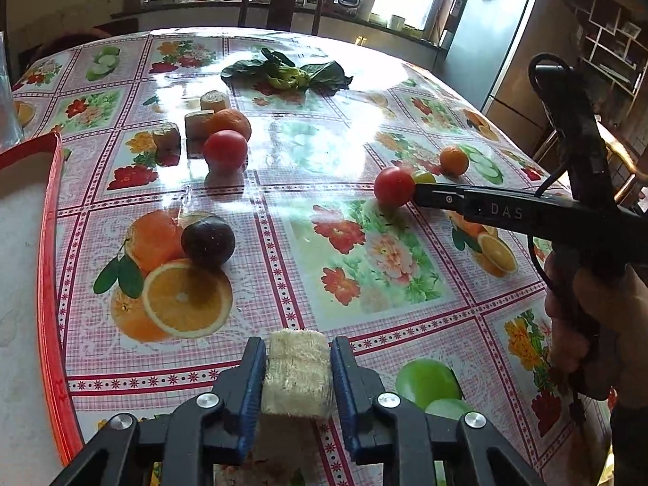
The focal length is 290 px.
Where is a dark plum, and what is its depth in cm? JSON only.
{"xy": [207, 239], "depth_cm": 13.9}
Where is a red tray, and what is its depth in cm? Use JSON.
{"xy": [49, 263], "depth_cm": 11.6}
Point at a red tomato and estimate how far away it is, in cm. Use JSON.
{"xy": [225, 149], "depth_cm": 18.5}
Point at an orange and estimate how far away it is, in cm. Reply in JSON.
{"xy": [229, 123], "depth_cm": 19.9}
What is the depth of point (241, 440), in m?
0.07
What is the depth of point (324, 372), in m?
0.11
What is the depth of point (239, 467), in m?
0.10
